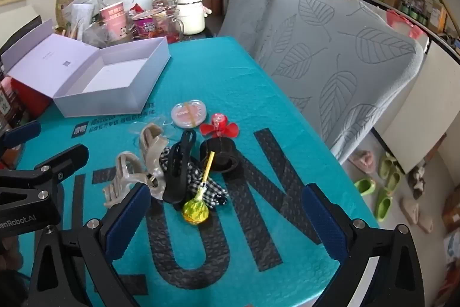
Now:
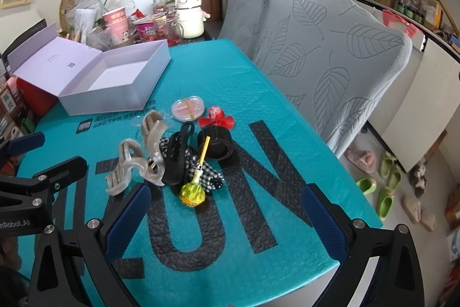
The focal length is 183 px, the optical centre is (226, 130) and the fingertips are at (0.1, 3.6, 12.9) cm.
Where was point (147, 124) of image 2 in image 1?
[146, 140]
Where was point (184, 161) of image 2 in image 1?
[186, 176]
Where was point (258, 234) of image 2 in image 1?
[263, 252]
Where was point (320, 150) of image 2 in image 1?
[328, 162]
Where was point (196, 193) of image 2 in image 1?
[199, 211]
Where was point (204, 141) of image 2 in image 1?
[208, 155]
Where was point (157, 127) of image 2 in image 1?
[157, 143]
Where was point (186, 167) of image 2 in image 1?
[188, 182]
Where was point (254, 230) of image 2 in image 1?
[259, 248]
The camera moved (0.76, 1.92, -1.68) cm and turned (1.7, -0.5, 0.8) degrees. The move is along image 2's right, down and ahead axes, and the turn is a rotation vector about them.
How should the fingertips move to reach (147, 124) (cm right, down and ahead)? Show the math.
Same point in image 1: (146, 140)
Lens distortion: small
Corrected for the turn = (146, 140) rotated by (-1.7, 0.5, -0.8) degrees = (148, 147)
Disparity in y = 147 - 124 = 23 px
Pixels from centre = 147 - 130 = 17 px
Depth = (focal length · move down - pixels from centre · move ahead) / disparity = (183 · 1.92 - 17 · (-1.68)) / 23 = (351.36 - (-28.56)) / 23 = 379.92 / 23 = 16.5 cm
Right of the camera ≈ -7.6 cm
Down from the camera ≈ -0.5 cm
From the fingertips = (right, down, depth) - fingertips = (-7.6, -0.5, 16.5) - (0.1, 3.6, 12.9) = (-7.7, -4.1, 3.6) cm
Is that point where the fingertips would close? no
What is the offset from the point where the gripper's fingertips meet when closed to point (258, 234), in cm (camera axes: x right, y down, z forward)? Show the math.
Same point in image 1: (263, 252)
Lens distortion: too large to triangulate
Depth ≈ 16.4 cm
Right of the camera ≈ 3.3 cm
Down from the camera ≈ 10.7 cm
From the fingertips = (right, down, depth) - fingertips = (3.3, 10.7, 16.4) - (0.1, 3.6, 12.9) = (3.2, 7.1, 3.5) cm
Is that point where the fingertips would close? no
